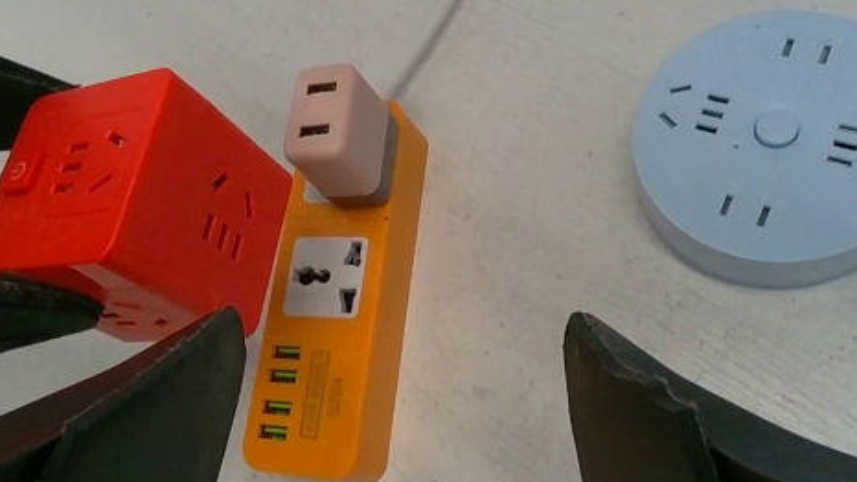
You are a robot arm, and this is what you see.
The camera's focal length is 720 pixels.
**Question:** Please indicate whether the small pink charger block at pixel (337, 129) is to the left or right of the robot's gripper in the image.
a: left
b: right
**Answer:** a

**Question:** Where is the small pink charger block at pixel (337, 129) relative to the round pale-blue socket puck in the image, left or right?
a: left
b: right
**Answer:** a

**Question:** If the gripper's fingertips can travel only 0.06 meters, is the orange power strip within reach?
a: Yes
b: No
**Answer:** b

